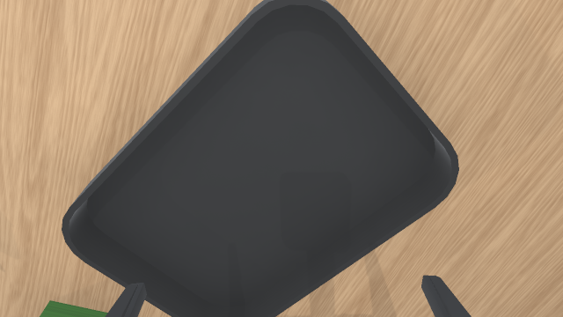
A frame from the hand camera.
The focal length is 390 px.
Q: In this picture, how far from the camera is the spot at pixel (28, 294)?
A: Approximately 278 mm.
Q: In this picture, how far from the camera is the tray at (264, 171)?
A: Approximately 229 mm.
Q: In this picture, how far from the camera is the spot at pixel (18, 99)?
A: Approximately 210 mm.
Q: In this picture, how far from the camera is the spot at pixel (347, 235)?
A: Approximately 248 mm.
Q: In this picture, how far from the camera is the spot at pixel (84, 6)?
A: Approximately 189 mm.
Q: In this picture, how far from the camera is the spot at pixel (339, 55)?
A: Approximately 198 mm.
